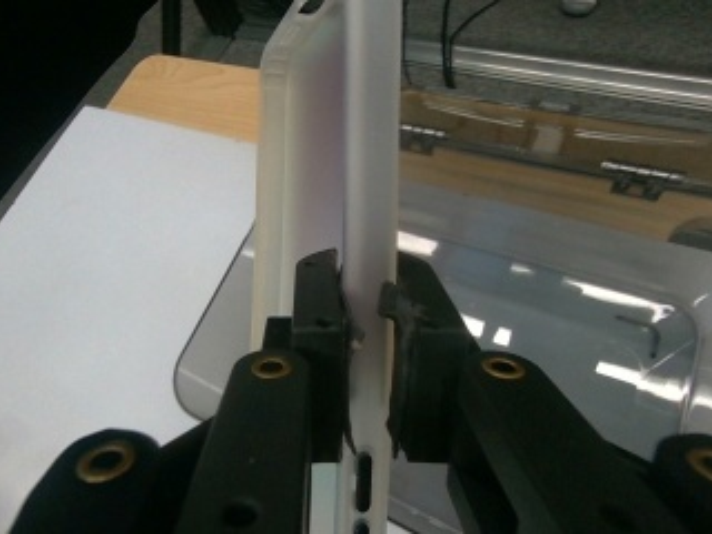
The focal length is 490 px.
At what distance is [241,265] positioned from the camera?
9.70 inches

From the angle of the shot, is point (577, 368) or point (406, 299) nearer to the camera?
point (406, 299)

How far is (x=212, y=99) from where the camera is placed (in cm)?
47.0

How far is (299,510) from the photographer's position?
0.048 m

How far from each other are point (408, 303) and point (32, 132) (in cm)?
123.5

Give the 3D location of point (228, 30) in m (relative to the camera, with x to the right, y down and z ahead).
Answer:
(-0.389, -0.719, 1.430)

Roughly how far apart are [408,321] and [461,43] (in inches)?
49.95

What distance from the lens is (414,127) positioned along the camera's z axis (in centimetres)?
25.6

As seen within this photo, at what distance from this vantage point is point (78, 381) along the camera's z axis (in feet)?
1.124

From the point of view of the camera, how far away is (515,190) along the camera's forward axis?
345 mm

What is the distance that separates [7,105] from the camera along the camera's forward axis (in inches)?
37.71

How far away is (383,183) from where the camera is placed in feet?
0.292

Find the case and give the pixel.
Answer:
(330, 167)

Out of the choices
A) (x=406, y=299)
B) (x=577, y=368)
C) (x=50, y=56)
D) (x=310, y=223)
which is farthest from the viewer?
(x=50, y=56)

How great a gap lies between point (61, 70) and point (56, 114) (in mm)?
106

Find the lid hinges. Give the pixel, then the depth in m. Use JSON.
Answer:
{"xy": [635, 176], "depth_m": 0.223}

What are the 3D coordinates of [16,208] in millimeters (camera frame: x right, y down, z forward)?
(-327, -57, 435)

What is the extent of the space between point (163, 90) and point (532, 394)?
523 millimetres

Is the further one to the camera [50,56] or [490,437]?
[50,56]
